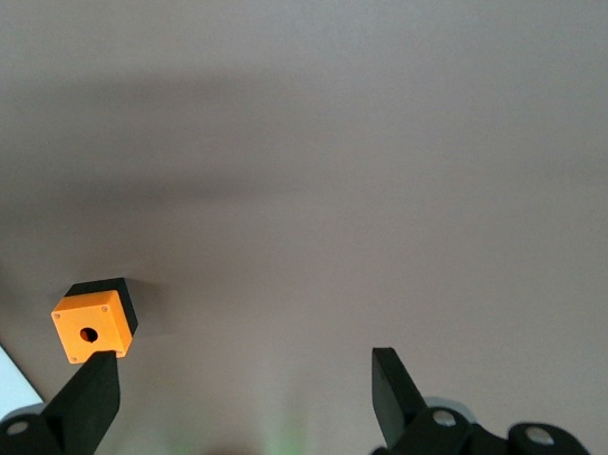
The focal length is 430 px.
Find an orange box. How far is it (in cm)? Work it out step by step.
Position in the image: (90, 323)
Edges: (57, 331), (127, 321)
Apparent span = √((127 − 57)² + (331 − 321)²) = 71 px
Real span ≈ 8.3 cm
Distance from the camera = focal length × real span / apparent span = 430 × 8.3 / 71 = 50.3 cm
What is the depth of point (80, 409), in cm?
12.1
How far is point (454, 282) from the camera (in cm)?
58.2
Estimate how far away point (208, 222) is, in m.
0.544
